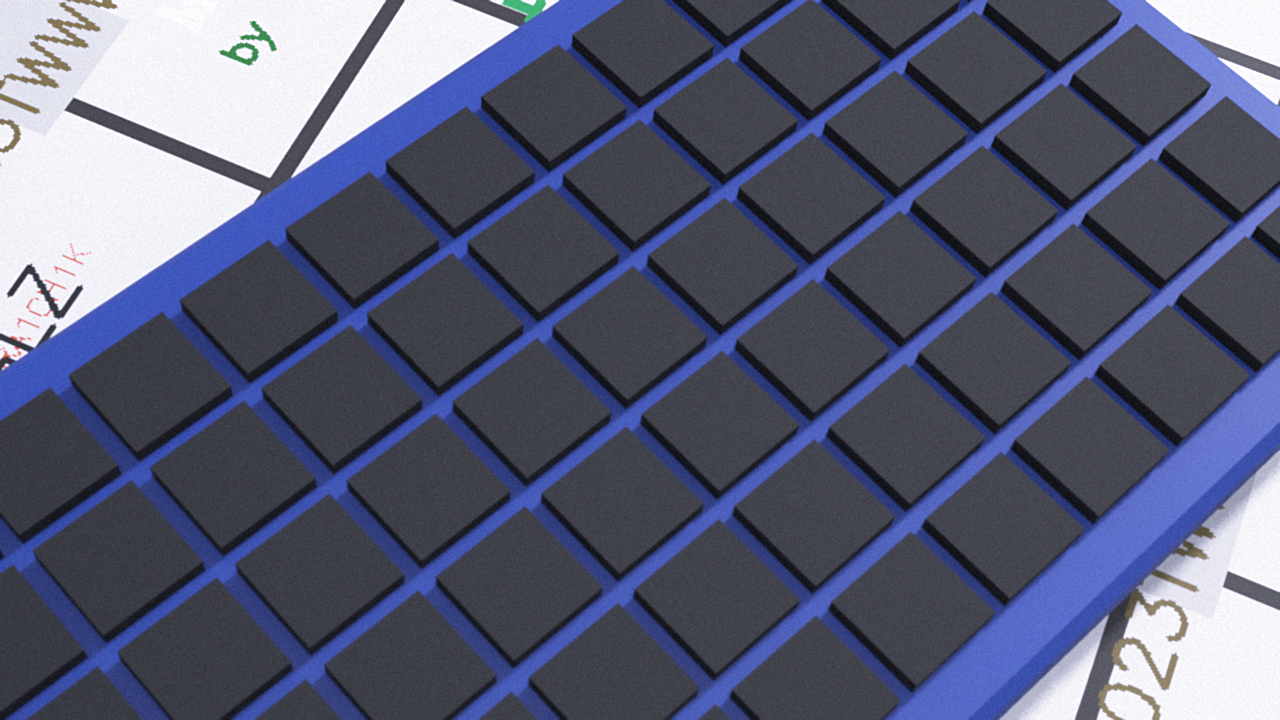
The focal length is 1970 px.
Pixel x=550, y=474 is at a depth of 27.8 cm.
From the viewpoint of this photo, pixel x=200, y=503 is 26.8 cm away.
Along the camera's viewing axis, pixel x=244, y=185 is 31.5 cm out.
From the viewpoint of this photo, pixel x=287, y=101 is 32.3 cm away.
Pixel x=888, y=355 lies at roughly 29.2 cm from the camera.
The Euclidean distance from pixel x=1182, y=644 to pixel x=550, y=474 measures 9.6 cm.
